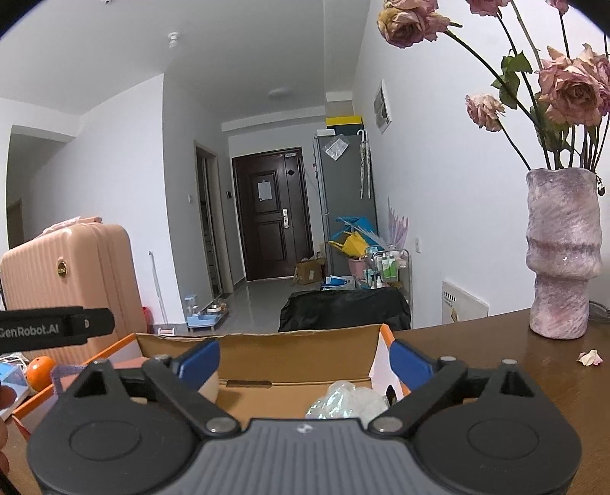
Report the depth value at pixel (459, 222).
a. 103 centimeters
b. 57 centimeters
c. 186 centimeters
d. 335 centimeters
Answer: a.
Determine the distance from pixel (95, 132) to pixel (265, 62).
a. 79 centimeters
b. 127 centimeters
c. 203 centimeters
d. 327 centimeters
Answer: c.
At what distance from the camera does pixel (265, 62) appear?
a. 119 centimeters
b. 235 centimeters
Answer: b.
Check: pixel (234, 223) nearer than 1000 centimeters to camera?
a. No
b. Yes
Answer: b.
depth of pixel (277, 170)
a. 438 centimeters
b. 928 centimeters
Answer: a.
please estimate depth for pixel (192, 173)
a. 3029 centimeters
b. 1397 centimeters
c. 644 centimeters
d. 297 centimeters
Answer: d.
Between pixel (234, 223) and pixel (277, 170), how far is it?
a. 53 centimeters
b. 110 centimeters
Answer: b.
